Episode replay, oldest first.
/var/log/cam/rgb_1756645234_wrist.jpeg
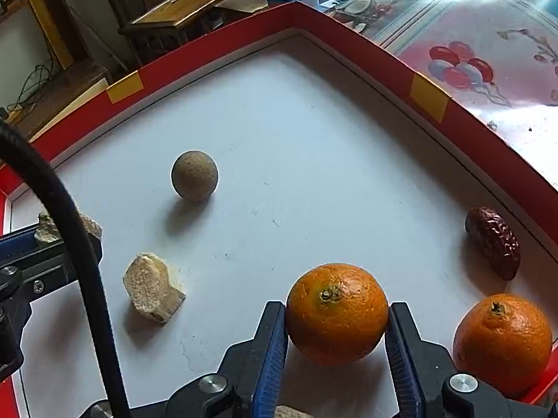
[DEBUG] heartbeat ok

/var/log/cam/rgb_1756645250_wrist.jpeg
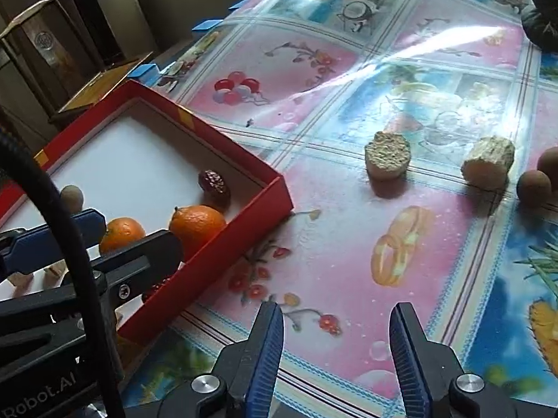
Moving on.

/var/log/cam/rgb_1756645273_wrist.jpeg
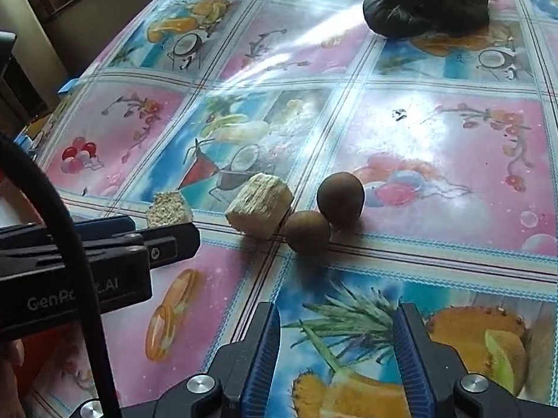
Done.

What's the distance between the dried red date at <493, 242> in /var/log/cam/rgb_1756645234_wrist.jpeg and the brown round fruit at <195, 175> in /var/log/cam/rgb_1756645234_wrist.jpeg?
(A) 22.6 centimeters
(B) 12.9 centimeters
(B) 12.9 centimeters
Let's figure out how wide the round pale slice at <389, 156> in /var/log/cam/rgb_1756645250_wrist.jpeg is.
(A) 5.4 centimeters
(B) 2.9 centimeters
(B) 2.9 centimeters
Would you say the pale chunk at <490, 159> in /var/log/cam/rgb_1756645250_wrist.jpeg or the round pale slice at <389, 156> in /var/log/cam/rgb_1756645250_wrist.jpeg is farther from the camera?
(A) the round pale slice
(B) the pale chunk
(A) the round pale slice
